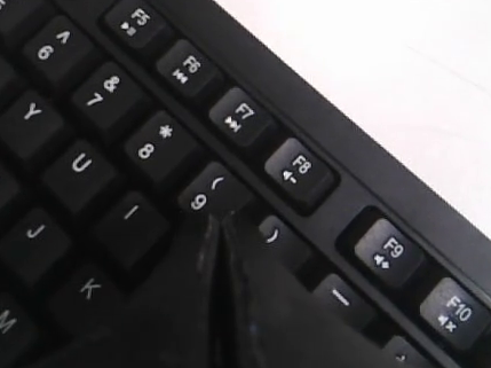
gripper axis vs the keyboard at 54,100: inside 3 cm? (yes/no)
no

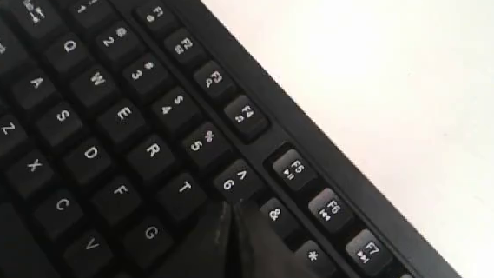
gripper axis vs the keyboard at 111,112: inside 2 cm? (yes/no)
no

